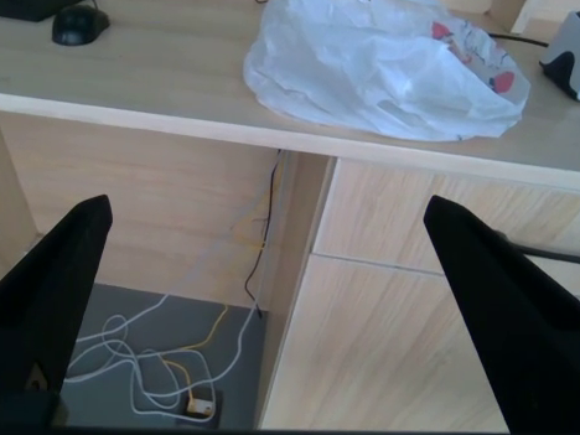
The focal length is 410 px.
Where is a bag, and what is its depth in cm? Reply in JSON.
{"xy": [369, 62], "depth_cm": 29.3}
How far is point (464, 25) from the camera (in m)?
0.467
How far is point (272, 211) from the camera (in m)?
1.045
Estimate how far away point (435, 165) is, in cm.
36.4
